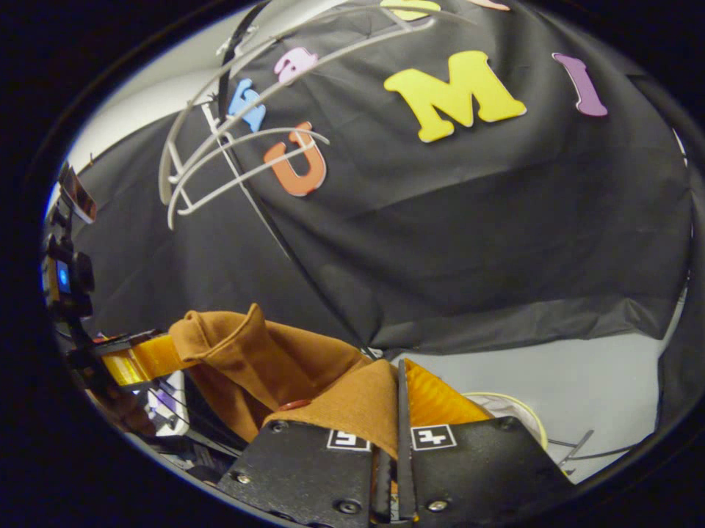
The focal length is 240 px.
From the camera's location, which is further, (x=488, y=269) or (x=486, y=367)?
(x=486, y=367)

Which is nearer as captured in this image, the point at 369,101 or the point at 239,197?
the point at 369,101

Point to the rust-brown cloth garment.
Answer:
[272, 358]

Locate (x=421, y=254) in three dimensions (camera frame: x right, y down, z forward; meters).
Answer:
(0.242, -0.037, 0.794)

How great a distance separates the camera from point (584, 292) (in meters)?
0.639

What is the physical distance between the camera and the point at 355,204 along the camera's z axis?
78.5cm

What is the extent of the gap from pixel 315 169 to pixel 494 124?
61.2 centimetres

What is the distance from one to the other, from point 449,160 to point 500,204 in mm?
214

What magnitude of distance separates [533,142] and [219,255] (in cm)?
122.7

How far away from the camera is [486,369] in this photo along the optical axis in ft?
2.894

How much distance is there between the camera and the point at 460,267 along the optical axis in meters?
0.768

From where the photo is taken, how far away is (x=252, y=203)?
0.817m

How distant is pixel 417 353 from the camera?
45.04 inches

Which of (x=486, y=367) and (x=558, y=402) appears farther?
(x=486, y=367)

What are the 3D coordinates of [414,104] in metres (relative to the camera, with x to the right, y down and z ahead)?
(0.153, -0.532, 0.516)

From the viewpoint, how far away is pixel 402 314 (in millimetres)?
1034

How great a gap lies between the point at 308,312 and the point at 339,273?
0.263 m

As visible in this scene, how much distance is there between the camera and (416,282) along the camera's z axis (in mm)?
872
